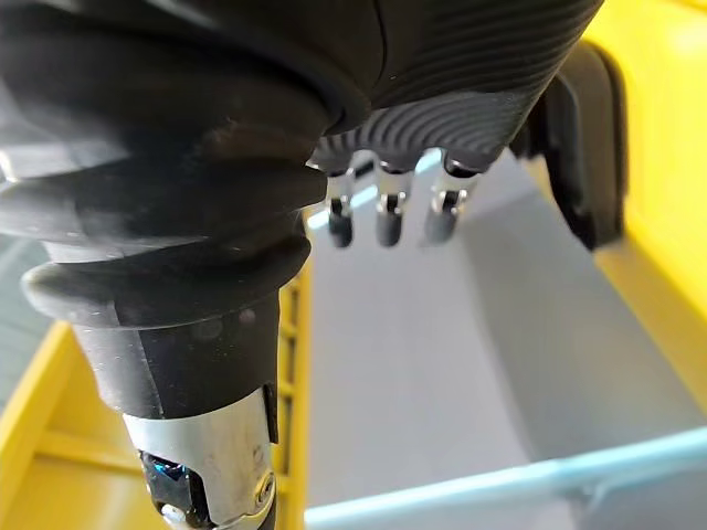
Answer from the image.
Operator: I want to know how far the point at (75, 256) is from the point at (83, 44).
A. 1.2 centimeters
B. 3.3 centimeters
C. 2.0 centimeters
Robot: B.
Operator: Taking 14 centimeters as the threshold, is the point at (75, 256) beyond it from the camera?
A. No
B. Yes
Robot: A.
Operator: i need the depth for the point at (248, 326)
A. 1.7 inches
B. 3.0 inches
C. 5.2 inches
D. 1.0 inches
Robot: B.
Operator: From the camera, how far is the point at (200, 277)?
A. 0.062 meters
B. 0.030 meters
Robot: A.
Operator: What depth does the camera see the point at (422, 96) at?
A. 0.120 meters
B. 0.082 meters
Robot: B.
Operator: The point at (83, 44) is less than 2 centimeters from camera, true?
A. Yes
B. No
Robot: B.
